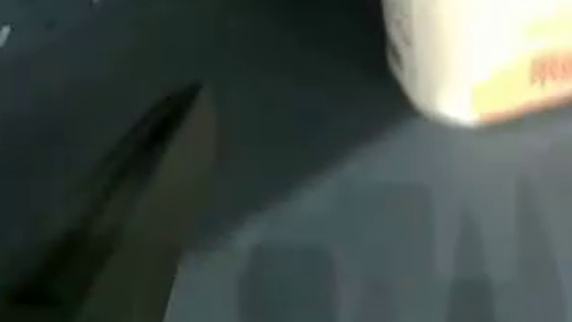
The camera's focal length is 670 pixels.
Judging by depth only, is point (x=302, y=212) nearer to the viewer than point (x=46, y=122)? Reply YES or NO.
YES
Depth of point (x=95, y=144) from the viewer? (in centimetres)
37 cm
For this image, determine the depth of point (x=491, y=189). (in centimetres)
31 cm
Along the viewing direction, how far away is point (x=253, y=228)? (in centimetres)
32 cm
